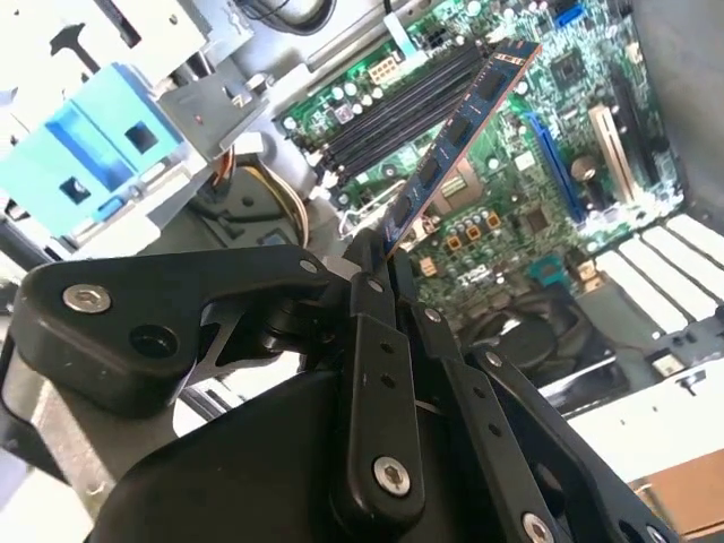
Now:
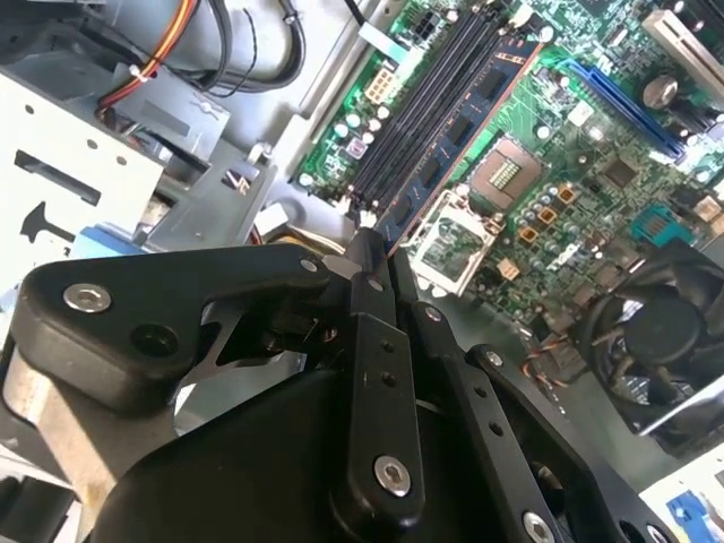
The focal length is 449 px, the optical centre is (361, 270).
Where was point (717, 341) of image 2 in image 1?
[560, 359]
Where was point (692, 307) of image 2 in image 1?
[552, 333]
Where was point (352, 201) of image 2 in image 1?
[323, 158]
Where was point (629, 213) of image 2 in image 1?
[533, 255]
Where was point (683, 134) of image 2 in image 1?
[589, 207]
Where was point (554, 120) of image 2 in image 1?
[504, 158]
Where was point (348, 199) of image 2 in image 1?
[321, 155]
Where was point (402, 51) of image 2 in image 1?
[412, 49]
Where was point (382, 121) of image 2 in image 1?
[374, 100]
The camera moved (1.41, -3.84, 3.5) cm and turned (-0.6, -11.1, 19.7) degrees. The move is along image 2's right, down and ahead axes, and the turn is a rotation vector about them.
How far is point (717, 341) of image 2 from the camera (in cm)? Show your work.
In image 1: (560, 359)
Lens distortion: small
Without the rotation = (560, 359) rotated by (0.6, 11.1, -19.7) degrees = (694, 268)
Disparity in y = 268 - 341 = -73 px
Pixels from centre = 268 - 270 = -2 px
Depth = (focal length * move down - pixels from centre * move ahead) / disparity = (449 * (-3.84) - (-2) * 3.5) / (-73) = (-1724.16 - (-7)) / (-73) = -1717.16 / (-73) = 23.5 cm
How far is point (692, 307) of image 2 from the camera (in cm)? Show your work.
In image 1: (552, 333)
Lens distortion: small
Without the rotation = (552, 333) rotated by (0.6, 11.1, -19.7) degrees = (675, 243)
Disparity in y = 243 - 307 = -64 px
Pixels from centre = 243 - 270 = -27 px
Depth = (focal length * move down - pixels from centre * move ahead) / disparity = (449 * (-3.84) - (-27) * 3.5) / (-64) = (-1724.16 - (-94.5)) / (-64) = -1629.66 / (-64) = 25.5 cm
